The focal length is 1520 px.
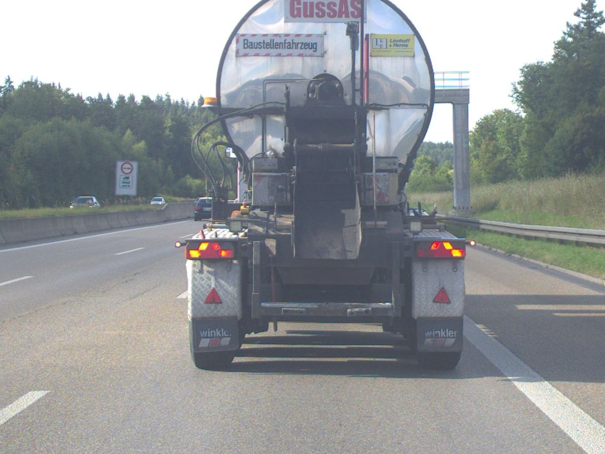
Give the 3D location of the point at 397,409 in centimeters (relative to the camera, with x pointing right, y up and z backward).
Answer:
(70, -133, -1116)

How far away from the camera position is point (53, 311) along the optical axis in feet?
66.8

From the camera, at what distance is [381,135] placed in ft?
44.4

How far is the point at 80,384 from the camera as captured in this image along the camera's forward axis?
1252 centimetres

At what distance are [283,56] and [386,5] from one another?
3.37 ft

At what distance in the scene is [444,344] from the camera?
12961mm

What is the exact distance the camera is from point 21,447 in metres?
9.46

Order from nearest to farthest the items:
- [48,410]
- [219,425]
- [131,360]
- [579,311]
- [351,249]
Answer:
[219,425] → [48,410] → [351,249] → [131,360] → [579,311]

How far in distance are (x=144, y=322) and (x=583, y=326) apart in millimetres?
5363

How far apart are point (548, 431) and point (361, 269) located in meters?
3.31

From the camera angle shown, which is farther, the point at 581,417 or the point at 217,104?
the point at 217,104

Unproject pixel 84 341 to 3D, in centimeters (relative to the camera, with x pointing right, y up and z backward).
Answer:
(-233, -121, -1623)

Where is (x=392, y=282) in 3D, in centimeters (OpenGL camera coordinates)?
(79, -49, -1344)

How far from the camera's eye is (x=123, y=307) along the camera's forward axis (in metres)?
21.1

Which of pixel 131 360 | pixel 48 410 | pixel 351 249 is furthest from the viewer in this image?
pixel 131 360

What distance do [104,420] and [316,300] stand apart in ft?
15.5

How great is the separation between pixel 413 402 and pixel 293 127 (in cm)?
331

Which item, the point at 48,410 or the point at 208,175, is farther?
the point at 208,175

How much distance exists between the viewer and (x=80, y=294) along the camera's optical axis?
23961 millimetres

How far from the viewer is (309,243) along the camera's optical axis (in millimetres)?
12892

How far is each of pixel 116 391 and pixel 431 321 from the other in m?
2.81

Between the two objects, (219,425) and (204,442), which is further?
(219,425)

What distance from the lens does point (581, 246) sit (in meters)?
38.7
